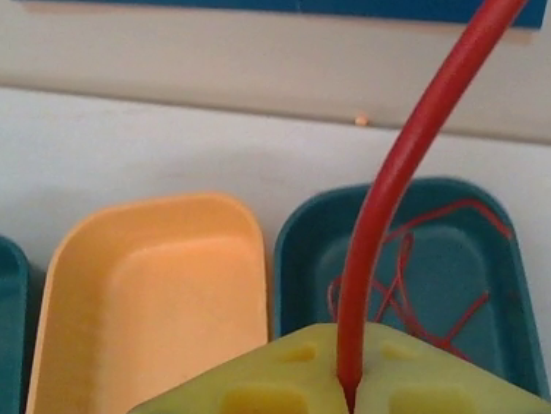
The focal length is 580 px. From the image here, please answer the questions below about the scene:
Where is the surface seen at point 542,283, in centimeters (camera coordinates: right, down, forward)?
(19.8, 5.7, 41.2)

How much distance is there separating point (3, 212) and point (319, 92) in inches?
12.31

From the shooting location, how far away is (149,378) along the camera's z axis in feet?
1.513

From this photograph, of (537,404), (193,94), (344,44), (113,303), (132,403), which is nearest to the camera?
(537,404)

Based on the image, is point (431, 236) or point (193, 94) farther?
point (193, 94)

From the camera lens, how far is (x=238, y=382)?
0.076 meters

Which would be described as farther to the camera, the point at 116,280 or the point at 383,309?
the point at 116,280

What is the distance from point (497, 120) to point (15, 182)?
0.447 m

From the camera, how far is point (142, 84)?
22.08 inches

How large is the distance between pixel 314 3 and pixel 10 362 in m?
0.370

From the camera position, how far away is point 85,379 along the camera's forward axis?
0.460 m

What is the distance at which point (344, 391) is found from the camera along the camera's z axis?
0.072 m

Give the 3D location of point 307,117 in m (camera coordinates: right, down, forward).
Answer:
(0.030, -0.083, 0.533)

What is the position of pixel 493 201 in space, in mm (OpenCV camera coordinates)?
(147, -3, 376)

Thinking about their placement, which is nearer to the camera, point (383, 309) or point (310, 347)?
point (310, 347)

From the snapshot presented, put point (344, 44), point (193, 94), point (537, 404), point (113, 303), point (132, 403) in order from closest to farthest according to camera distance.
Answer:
point (537, 404) < point (344, 44) < point (132, 403) < point (113, 303) < point (193, 94)

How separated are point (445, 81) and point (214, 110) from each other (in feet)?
1.656

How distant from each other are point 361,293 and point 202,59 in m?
0.448

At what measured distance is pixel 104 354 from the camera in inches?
18.69

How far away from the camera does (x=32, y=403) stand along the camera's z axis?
411mm

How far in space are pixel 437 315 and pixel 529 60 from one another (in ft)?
0.640

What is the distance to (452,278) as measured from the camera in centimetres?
42.6

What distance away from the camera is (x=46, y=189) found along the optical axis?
0.560 meters
